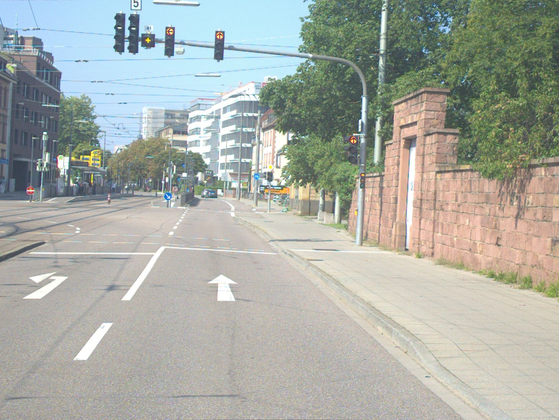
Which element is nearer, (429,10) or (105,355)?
(105,355)

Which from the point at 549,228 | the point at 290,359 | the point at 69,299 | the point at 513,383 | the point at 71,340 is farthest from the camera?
the point at 549,228

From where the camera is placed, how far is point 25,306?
50.2ft

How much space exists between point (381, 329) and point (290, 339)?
147 cm

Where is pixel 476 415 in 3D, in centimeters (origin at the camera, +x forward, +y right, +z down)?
(837, 137, 142)

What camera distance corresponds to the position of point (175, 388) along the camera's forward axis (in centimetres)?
935

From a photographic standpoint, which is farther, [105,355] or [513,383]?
[105,355]

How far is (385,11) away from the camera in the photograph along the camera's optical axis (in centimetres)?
4738

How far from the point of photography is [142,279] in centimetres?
1987

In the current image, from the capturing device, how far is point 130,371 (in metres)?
10.2

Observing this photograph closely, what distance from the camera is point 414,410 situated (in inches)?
337

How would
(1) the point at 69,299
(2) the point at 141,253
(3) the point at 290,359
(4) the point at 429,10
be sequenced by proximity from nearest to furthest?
(3) the point at 290,359
(1) the point at 69,299
(2) the point at 141,253
(4) the point at 429,10

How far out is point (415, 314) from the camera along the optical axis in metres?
14.1

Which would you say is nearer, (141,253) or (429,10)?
(141,253)

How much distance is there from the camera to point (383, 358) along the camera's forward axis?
1102cm

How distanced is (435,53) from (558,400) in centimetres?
3790

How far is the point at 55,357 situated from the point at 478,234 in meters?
13.4

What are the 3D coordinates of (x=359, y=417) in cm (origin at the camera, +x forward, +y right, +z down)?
(824, 55, 141)

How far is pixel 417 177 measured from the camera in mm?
31209

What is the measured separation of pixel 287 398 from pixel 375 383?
1.06 m

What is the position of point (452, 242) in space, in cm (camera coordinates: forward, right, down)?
(2526, 364, 68)

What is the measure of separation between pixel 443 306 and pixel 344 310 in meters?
1.34

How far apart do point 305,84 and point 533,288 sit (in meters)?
28.3
